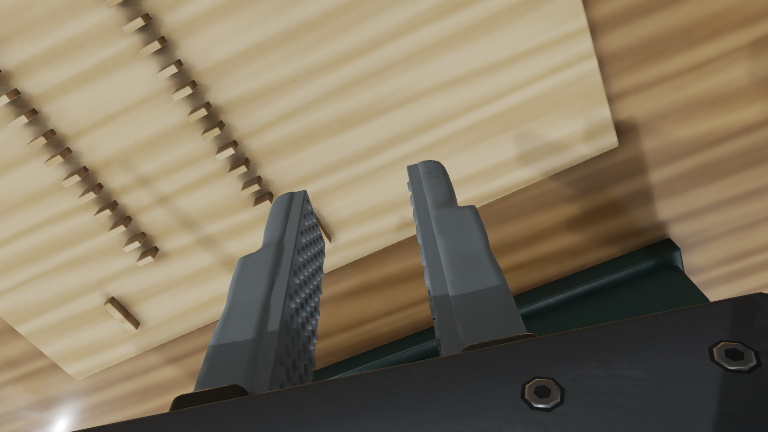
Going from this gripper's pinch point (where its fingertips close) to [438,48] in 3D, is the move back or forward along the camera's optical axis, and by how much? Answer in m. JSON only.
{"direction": "forward", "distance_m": 0.142}

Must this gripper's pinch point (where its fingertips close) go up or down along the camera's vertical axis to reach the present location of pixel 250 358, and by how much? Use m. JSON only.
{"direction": "down", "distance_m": 0.028}

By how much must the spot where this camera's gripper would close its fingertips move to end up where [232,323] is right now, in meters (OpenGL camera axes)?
(-0.024, -0.024, 0.051)

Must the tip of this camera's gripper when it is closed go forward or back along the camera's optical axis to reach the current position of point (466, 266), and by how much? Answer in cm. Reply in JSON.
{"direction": "back", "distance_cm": 5.3}

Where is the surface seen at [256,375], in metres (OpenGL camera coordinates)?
(-0.022, -0.027, -0.089)

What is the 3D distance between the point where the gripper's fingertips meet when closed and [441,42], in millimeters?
173

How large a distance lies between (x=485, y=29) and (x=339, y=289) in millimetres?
208

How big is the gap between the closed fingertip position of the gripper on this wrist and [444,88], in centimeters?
17.5

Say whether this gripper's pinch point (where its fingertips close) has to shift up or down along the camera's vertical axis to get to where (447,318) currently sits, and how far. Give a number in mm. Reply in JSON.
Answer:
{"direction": "down", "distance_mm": 21}

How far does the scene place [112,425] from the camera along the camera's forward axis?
69mm

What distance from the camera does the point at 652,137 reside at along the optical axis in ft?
1.116

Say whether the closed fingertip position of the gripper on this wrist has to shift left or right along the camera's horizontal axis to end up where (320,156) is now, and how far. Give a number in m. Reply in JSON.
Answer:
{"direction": "left", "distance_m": 0.034}

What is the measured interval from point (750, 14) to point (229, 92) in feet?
1.008

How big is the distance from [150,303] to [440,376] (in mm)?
361

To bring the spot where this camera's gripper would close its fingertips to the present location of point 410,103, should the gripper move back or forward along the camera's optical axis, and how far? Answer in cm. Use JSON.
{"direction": "forward", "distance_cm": 15.7}

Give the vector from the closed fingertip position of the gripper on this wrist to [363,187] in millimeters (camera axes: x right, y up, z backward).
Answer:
(-8, 16, -184)

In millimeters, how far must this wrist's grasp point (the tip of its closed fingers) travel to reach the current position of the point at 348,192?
187

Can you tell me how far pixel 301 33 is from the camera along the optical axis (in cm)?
28.5

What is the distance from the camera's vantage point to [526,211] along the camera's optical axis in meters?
0.364

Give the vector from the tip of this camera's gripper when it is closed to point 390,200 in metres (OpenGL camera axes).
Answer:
(0.010, 0.007, -0.191)
